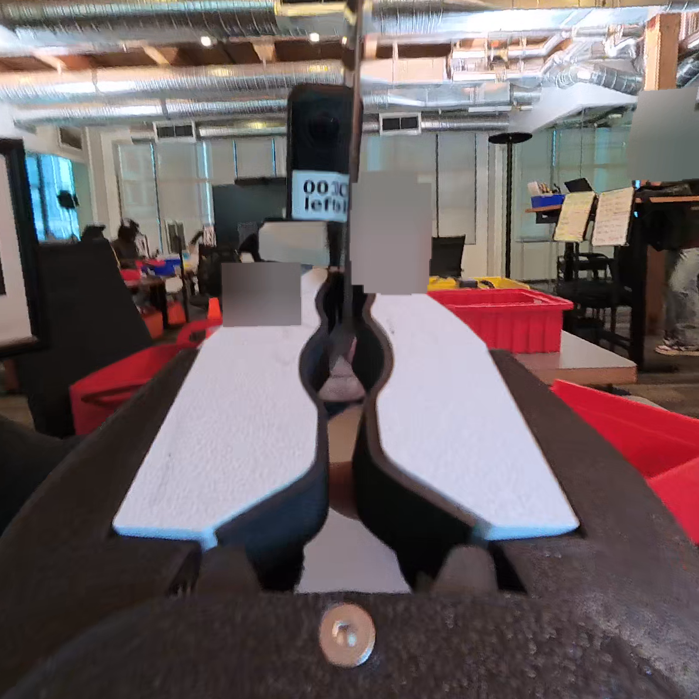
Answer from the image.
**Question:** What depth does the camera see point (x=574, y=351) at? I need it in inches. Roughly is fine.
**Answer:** Looking through the camera, point (x=574, y=351) is about 38 in away.

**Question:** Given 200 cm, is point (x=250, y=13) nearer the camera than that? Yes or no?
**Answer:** no

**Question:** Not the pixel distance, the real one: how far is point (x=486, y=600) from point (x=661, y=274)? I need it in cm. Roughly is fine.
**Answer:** Point (x=486, y=600) and point (x=661, y=274) sit about 431 cm from each other.

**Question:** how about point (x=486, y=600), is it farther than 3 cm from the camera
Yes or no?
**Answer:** yes

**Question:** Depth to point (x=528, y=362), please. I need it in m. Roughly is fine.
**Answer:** The camera is separated from point (x=528, y=362) by 0.89 m.

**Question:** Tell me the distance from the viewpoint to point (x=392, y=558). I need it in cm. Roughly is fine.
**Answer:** From the viewpoint of this photo, point (x=392, y=558) is 47 cm away.

